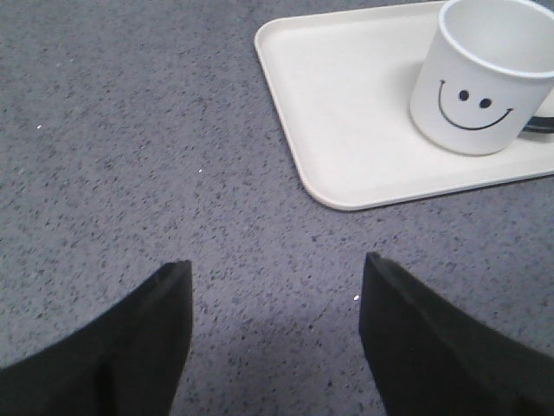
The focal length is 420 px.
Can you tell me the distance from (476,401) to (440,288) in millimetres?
223

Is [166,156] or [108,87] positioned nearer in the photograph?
[166,156]

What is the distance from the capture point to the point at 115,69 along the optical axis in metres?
0.377

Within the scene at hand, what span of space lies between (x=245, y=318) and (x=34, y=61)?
11.77 inches

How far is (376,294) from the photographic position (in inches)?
4.26

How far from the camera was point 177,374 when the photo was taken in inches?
4.08

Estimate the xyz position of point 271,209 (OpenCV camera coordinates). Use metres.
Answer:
(-0.005, 0.015, 0.303)

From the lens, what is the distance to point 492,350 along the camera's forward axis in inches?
2.84

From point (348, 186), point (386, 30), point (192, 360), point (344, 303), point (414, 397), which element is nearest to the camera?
point (414, 397)

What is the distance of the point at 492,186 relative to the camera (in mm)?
321

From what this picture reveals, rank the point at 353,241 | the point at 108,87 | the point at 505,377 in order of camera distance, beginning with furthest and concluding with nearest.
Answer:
the point at 108,87 → the point at 353,241 → the point at 505,377

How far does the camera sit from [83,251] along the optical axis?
27.9 centimetres

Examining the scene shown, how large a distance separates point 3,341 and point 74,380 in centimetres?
23.2

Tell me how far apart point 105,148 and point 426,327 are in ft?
0.980

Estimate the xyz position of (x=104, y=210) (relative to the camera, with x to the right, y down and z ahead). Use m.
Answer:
(-0.121, 0.015, 0.297)

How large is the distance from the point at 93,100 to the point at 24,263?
0.147m

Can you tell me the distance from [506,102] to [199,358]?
24.9 cm

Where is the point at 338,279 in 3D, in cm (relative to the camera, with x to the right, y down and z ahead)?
(3.9, 5.9, 27.5)

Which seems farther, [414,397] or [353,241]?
[353,241]

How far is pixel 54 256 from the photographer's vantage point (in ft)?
0.908

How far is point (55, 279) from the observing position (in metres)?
0.268

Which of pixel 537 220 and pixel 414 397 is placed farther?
pixel 537 220

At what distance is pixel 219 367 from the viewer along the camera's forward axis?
243 mm
